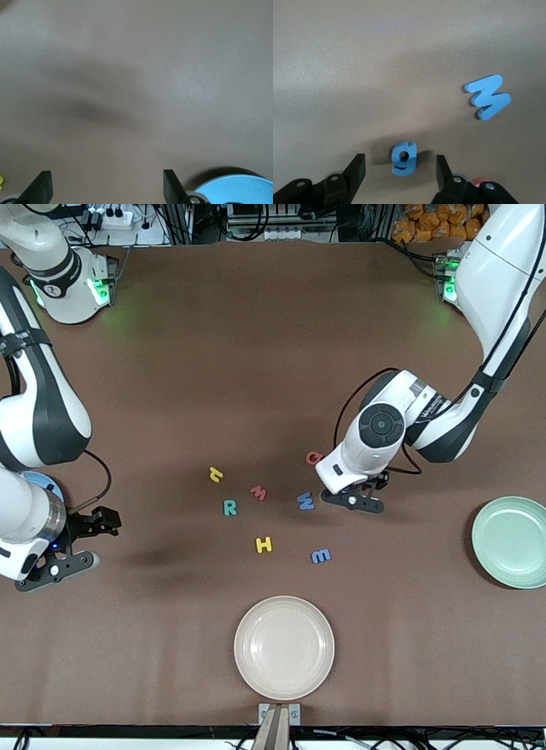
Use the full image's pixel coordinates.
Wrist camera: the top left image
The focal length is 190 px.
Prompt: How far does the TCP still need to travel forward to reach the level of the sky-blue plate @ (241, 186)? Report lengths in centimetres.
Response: 13.8 cm

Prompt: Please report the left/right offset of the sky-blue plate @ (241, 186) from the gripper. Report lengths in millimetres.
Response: right 216 mm

